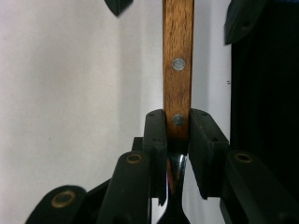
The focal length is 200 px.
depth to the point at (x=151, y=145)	70 millimeters
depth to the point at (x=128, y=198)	50 millimeters
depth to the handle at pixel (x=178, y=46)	83 millimeters
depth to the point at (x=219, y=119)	158 millimeters
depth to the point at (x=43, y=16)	173 millimeters
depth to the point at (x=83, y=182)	162 millimeters
